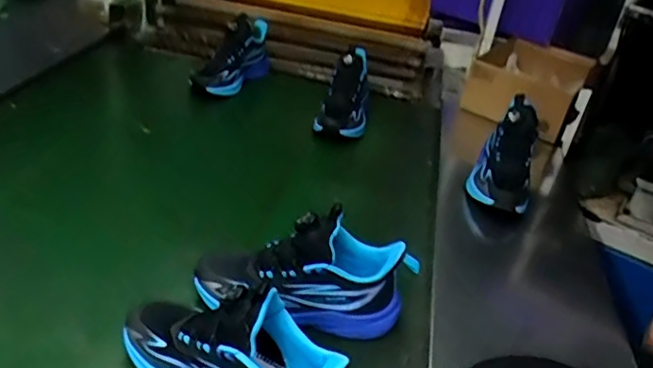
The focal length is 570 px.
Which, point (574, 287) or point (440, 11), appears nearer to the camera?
point (574, 287)

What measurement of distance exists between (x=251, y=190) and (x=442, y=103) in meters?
0.560

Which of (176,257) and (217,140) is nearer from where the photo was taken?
(176,257)

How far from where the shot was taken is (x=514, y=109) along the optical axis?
1.026m

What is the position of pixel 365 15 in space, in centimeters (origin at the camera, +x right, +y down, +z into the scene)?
(13.8, -59.3, 201.9)

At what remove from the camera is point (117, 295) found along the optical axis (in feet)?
2.259

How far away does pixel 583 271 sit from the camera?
4.353 ft

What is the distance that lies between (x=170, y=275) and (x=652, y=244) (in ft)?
3.487

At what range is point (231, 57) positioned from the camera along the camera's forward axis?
129.3cm

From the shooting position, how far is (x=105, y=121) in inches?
61.03

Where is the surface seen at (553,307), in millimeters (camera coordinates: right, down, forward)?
(541, 294, 1367)

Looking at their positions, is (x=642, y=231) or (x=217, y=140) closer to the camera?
(x=642, y=231)

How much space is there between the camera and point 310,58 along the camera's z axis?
169.0cm

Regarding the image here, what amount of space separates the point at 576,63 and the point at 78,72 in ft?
4.749

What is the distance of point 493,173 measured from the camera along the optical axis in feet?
3.168

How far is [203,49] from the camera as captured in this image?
1.587 meters

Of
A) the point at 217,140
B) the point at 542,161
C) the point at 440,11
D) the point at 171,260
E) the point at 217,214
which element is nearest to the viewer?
the point at 171,260

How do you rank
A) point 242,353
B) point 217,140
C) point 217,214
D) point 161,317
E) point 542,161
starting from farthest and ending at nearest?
point 217,214
point 217,140
point 542,161
point 161,317
point 242,353

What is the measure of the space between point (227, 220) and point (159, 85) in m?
0.447

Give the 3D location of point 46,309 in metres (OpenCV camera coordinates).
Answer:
(-0.331, 0.148, 0.679)

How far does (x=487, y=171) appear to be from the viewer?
0.969 metres

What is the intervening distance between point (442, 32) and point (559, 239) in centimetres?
76.2
